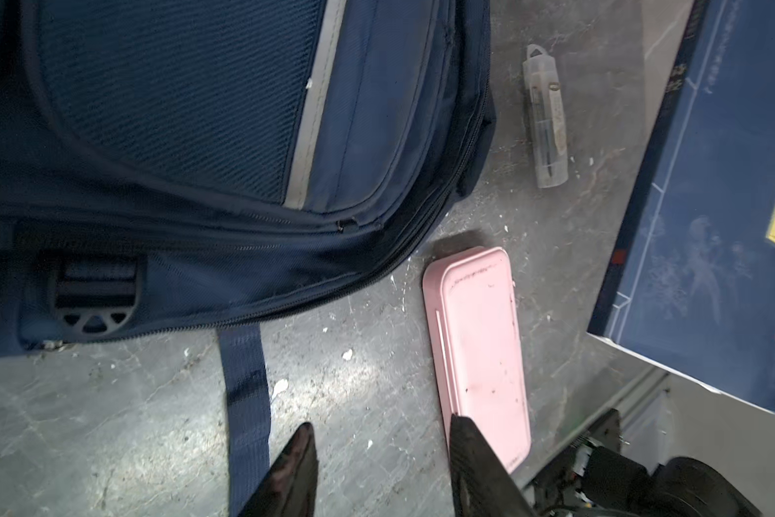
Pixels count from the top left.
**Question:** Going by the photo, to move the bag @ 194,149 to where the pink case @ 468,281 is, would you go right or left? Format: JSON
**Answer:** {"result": "right"}

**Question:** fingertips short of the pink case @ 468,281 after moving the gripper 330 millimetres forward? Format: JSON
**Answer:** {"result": false}

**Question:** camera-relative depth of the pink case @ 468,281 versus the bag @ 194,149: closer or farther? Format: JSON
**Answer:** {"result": "farther"}

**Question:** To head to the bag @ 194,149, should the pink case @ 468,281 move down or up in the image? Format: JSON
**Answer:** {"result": "up"}

